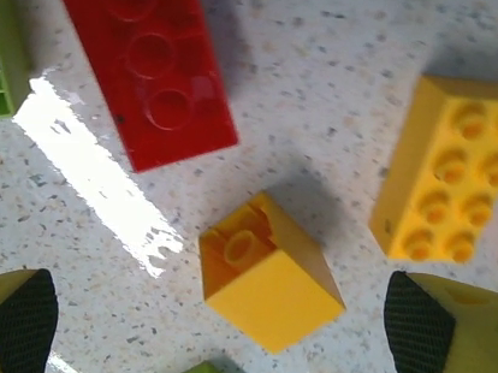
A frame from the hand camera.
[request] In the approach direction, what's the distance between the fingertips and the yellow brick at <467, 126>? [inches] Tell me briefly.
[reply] Approx. 2.4 inches.
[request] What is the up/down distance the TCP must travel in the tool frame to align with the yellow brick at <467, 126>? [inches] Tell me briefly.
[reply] Should be 0.3 inches up.
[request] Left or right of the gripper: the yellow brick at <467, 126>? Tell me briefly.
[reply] The yellow brick at <467, 126>? right.
